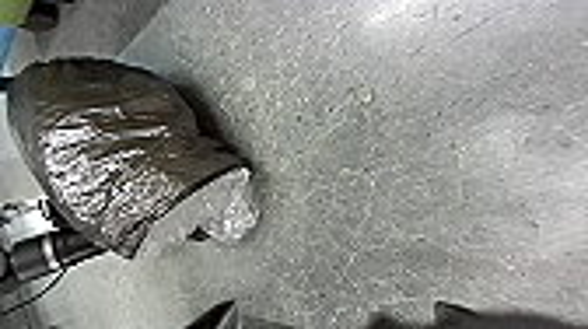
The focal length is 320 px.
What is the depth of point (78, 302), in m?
1.227
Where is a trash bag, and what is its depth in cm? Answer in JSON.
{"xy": [120, 155], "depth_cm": 36.0}
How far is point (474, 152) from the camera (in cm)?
26.6
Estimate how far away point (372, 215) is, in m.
0.339
